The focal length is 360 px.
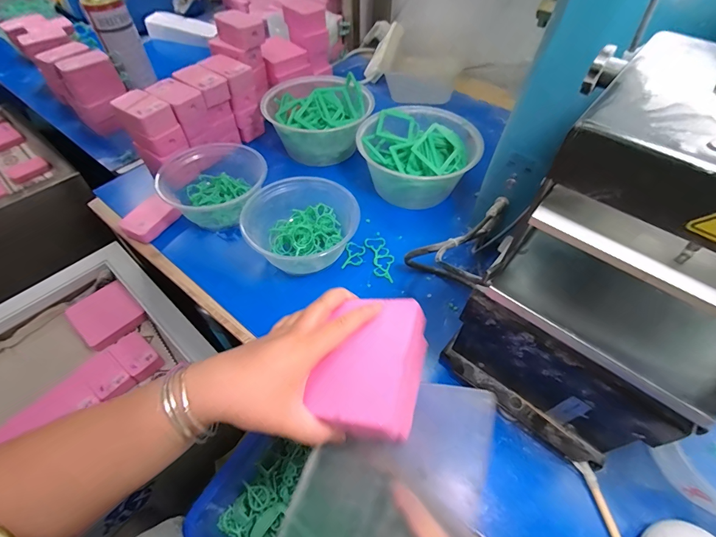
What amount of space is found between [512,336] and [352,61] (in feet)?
2.422

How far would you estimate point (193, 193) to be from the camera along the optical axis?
0.490 m

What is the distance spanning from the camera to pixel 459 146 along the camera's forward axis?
0.476 m

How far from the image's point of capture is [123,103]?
0.462 meters

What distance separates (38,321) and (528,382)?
2.417ft

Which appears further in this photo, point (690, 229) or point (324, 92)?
point (324, 92)

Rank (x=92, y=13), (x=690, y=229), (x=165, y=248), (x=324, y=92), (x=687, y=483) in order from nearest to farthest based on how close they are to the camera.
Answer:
(x=690, y=229) < (x=687, y=483) < (x=165, y=248) < (x=324, y=92) < (x=92, y=13)

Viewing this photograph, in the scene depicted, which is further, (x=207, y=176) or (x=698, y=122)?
(x=207, y=176)

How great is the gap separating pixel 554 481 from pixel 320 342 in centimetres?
23.2

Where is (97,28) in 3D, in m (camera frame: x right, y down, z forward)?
(-0.433, -0.400, 0.591)

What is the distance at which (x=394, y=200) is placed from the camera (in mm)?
502

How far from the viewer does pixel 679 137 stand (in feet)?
0.483

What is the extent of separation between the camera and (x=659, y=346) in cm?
21.9

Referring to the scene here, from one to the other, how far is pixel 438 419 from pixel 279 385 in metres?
0.123

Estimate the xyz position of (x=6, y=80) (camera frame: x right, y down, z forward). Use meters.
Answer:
(-0.734, -0.393, 0.741)

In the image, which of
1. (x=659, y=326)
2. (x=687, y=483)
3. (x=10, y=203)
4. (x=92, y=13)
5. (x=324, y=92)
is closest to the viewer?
(x=659, y=326)

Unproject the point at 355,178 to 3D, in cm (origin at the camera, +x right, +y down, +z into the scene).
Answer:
(-0.4, -13.9, 54.6)

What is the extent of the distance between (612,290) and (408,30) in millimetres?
726

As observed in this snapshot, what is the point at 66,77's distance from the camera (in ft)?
1.824

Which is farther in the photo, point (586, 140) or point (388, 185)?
point (388, 185)

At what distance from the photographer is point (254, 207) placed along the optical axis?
43.4 cm

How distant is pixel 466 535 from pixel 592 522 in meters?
0.144

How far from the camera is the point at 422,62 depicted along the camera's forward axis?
2.416 feet
